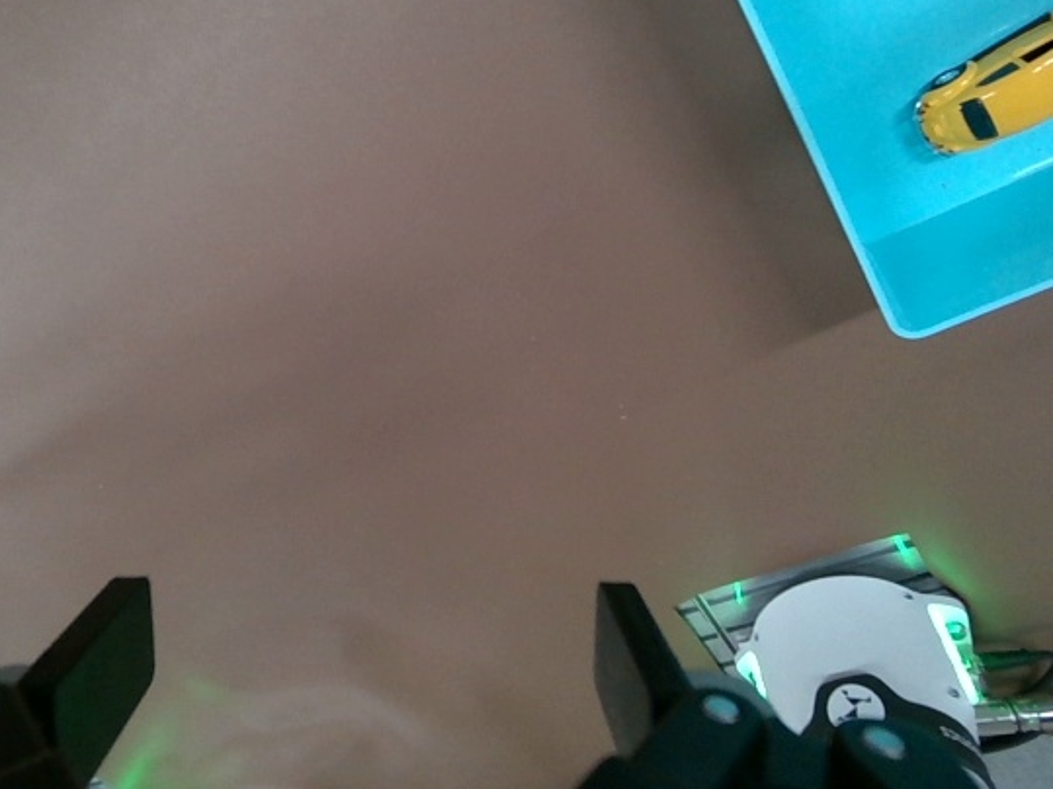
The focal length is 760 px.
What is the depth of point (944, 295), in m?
0.42
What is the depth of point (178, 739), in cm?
91.4
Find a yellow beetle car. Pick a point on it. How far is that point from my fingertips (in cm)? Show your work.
Where the fingertips would meet: pixel (382, 598), depth ≈ 16.4 cm
Yellow beetle car: pixel (985, 100), depth ≈ 40.1 cm
Forward = object depth − fingertip depth = 40.1 − 16.4 = 23.7 cm
Right of the fingertips ≈ 30.8 cm
Down from the fingertips ≈ -17.9 cm
Straight-line distance = √(forward² + right² + down²) = √(23.7² + 30.8² + (-17.9)²) = 42.8 cm
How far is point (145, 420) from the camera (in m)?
0.67
